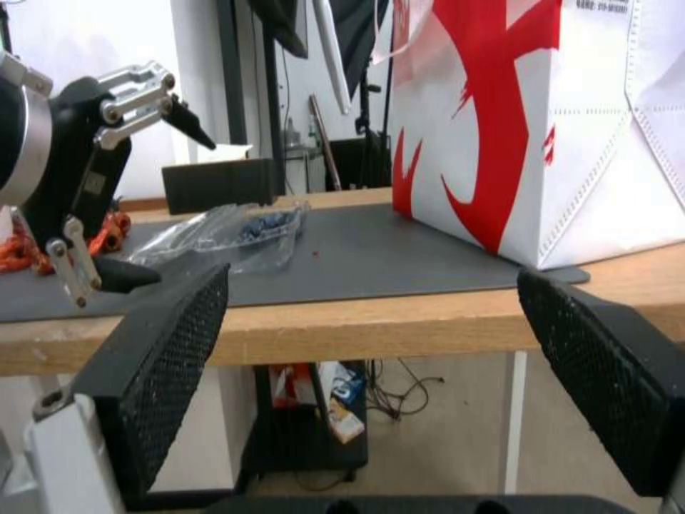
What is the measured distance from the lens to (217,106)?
108.1 centimetres

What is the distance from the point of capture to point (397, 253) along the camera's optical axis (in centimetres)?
36.9

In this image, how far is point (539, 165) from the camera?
0.902 ft

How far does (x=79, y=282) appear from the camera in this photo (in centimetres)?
24.9

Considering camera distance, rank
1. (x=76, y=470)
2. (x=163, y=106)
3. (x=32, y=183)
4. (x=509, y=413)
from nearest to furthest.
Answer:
(x=76, y=470) → (x=32, y=183) → (x=163, y=106) → (x=509, y=413)

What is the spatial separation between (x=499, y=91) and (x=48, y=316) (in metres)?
0.414

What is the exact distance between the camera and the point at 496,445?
124.9 cm

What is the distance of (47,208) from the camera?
22.2 cm

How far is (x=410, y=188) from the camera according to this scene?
481 mm

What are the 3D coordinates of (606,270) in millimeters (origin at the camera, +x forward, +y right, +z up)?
(290, 220, -8)

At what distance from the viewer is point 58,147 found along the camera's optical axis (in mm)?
213

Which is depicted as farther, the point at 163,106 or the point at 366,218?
the point at 366,218

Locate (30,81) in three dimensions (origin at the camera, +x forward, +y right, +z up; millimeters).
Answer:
(197, -181, 76)

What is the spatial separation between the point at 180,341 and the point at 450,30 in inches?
13.43

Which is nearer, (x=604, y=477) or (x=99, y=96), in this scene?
(x=99, y=96)

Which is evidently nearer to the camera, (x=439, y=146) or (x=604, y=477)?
(x=439, y=146)

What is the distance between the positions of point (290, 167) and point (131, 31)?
109.5 centimetres

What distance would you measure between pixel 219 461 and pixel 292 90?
87.27 inches

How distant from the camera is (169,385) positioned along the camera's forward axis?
81 millimetres

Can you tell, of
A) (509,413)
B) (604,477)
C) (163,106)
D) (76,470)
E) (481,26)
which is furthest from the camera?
(604,477)

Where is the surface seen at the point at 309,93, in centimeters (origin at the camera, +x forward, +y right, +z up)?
(278.4, -28.7, 99.3)

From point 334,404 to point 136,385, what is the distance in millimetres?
1330

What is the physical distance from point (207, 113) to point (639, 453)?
111.0 centimetres
